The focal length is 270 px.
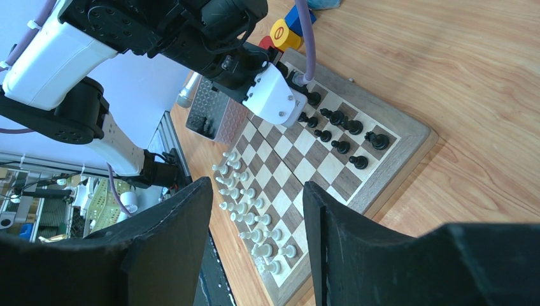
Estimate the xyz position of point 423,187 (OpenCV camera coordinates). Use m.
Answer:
(0.160, 0.037, 0.279)

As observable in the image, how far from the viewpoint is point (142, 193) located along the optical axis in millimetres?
916

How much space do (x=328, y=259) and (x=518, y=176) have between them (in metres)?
0.239

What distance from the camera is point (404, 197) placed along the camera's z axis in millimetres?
292

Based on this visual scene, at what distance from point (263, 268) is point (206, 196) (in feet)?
0.843

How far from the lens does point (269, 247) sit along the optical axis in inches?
15.10

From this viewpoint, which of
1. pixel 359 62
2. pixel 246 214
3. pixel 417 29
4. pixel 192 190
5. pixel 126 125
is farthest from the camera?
pixel 126 125

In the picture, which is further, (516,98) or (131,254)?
(516,98)

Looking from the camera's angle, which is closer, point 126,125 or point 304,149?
point 304,149

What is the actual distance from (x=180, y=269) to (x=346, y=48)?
0.392 meters

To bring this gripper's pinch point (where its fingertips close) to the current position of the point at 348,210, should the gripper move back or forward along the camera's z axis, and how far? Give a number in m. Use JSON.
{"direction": "back", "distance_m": 0.055}

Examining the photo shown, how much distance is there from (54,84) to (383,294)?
398 millimetres

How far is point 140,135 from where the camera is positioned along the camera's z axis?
967 mm

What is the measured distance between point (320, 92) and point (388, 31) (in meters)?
0.115

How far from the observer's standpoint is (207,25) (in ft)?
0.846

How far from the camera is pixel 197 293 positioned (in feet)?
1.774

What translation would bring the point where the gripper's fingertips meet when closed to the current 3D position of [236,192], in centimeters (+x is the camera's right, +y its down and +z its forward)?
(-4.7, 5.3, 32.1)

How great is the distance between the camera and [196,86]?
0.744m

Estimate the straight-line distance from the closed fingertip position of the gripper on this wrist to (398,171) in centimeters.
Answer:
19.2

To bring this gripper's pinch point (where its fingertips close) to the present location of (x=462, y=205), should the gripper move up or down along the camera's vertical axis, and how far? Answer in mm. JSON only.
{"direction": "down", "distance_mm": 32}

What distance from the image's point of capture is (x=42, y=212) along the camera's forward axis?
156.39 inches

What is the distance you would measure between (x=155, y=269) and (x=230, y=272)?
0.448 metres

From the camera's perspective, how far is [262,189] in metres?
0.429

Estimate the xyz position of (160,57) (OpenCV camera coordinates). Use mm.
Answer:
(-329, -290, 836)

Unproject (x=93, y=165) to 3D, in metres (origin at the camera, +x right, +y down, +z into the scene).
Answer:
(-0.611, 0.049, 0.953)

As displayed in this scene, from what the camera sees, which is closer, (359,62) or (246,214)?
(359,62)

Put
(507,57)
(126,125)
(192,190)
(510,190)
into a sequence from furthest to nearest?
(126,125), (507,57), (510,190), (192,190)
